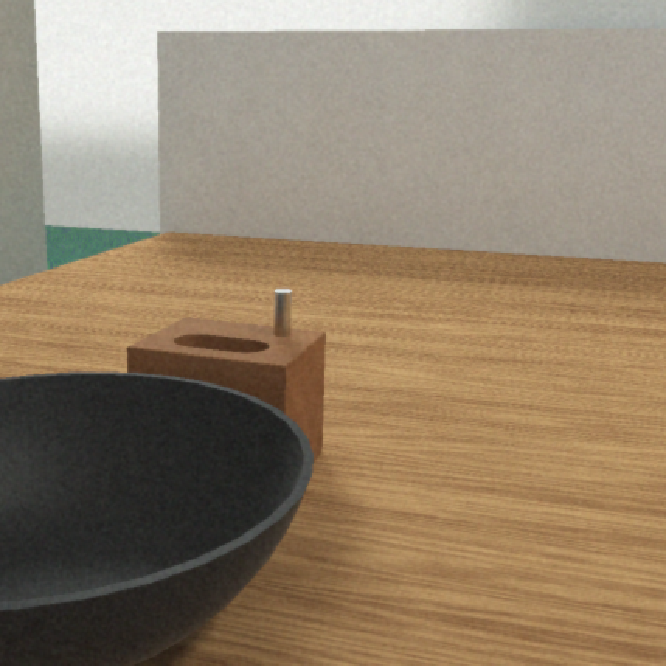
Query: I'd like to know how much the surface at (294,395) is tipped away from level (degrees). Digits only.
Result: 90
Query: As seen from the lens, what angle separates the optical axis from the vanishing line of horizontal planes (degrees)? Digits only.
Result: 15
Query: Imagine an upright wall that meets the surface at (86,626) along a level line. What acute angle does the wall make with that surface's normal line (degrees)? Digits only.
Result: 70
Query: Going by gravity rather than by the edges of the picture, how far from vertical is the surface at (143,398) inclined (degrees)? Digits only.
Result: 20
